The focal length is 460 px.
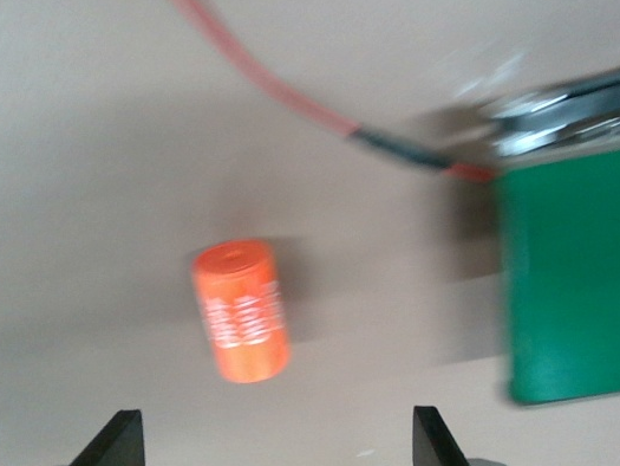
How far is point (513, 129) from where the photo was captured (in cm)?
20.6

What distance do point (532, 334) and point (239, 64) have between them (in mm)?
219

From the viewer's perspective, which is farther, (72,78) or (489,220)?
(489,220)

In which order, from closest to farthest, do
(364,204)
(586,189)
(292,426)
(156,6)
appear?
1. (586,189)
2. (156,6)
3. (364,204)
4. (292,426)

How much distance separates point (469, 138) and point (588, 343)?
133mm

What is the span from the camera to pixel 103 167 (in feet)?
0.91

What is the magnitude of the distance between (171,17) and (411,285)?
21.9cm

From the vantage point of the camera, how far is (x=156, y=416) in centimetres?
36.1

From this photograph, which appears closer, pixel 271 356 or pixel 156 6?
pixel 156 6

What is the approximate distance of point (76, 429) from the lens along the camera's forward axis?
366 millimetres

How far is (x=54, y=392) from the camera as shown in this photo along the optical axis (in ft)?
1.15

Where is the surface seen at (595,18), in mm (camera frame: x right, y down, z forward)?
(153, -115, 247)

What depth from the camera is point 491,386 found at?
353 mm

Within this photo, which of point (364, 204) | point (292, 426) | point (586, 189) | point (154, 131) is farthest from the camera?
point (292, 426)

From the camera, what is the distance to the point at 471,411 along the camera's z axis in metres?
0.36

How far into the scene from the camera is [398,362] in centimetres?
34.2

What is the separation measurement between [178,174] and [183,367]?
150 mm

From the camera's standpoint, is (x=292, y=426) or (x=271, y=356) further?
(x=292, y=426)

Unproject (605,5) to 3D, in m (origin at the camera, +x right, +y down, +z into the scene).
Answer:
(0.157, -0.120, 0.244)

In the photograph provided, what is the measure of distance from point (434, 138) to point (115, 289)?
0.23m

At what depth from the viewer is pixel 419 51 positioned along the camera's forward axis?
0.25 meters

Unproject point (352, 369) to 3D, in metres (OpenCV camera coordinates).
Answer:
(0.032, 0.103, 0.344)

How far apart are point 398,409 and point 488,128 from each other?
0.738 ft
